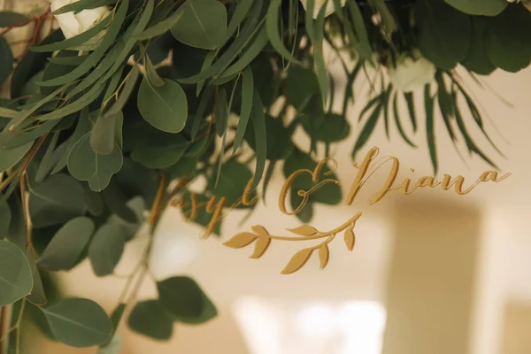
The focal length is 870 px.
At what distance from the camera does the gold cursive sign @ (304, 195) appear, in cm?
70.9 cm.
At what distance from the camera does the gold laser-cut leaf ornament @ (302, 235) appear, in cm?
71.3 cm.
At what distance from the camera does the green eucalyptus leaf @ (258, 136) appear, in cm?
63.6 cm.
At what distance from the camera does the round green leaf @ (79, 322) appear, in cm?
74.0 cm.
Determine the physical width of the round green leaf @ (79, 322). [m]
0.041 m.
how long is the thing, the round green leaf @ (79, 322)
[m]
0.061 m.
